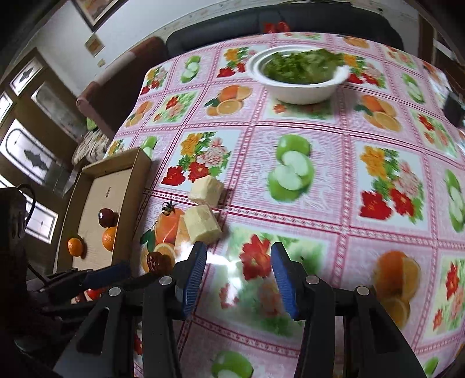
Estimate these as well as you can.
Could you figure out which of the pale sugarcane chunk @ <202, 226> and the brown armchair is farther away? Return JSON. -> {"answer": "brown armchair"}
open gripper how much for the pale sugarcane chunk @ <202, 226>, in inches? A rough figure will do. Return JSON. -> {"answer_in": 1}
